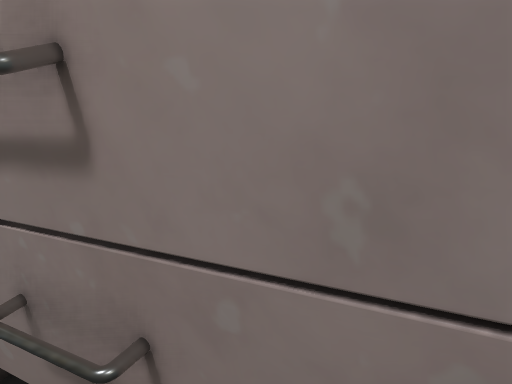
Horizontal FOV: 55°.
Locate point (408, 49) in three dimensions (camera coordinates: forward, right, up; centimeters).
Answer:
(14.7, 4.6, 4.3)

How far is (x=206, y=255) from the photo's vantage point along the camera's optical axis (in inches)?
9.38

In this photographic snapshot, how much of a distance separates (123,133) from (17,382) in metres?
0.490

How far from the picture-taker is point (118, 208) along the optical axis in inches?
10.42

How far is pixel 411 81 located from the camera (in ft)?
0.494

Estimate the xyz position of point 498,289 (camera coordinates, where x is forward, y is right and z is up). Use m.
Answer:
(0.161, 0.080, -0.032)

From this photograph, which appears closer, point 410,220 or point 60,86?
point 410,220

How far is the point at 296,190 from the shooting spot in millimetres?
192

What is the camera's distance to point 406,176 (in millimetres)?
164

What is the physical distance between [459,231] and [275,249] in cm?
7.8

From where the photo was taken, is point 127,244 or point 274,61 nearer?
point 274,61

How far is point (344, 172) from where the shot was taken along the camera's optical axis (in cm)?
17.7

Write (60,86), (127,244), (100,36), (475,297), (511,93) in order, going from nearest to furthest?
(511,93) → (475,297) → (100,36) → (60,86) → (127,244)

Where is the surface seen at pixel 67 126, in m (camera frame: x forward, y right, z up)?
(0.262, -0.101, 0.035)

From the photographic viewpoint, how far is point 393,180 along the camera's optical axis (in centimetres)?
16.7

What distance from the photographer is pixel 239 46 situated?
0.594ft

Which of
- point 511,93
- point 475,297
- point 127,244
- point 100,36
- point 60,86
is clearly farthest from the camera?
point 127,244

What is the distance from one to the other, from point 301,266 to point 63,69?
0.153 metres

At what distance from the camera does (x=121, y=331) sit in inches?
12.44

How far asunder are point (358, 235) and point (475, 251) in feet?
0.134

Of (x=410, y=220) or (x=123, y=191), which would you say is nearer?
(x=410, y=220)

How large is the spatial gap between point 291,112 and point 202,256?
3.73 inches

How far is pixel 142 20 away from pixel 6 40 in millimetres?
106
